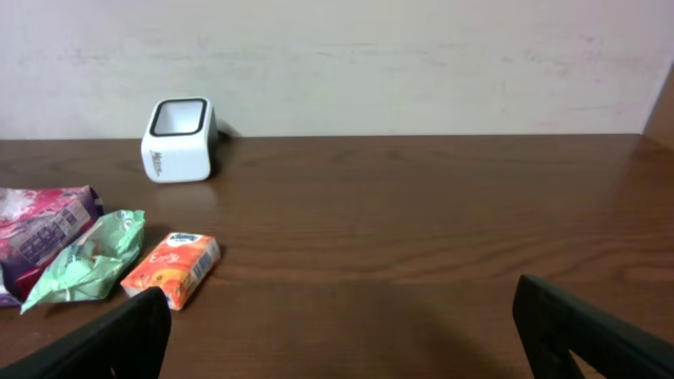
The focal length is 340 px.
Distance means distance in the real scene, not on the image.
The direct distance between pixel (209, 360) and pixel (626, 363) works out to 10.4 inches.
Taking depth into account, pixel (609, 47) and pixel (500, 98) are 6.9 inches apart.
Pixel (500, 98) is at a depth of 23.2 inches.
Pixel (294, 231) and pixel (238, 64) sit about 12.7 inches from each other.
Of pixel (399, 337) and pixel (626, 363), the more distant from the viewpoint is pixel (399, 337).
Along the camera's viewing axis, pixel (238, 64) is 22.0 inches out.
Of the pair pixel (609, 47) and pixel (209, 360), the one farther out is pixel (609, 47).
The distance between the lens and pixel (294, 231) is 15.3 inches.
